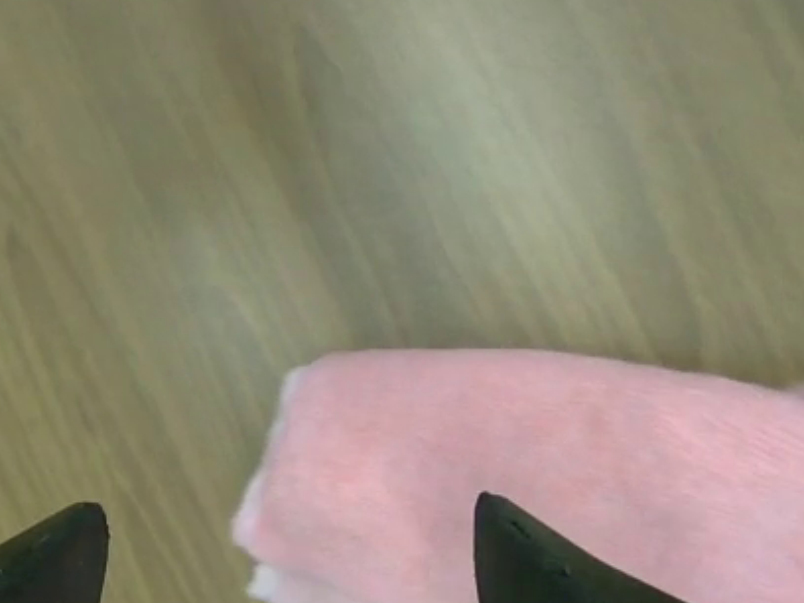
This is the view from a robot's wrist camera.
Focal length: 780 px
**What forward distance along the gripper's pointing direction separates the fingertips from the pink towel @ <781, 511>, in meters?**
Roughly 0.028 m.

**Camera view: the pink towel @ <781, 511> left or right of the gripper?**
I'd say right.

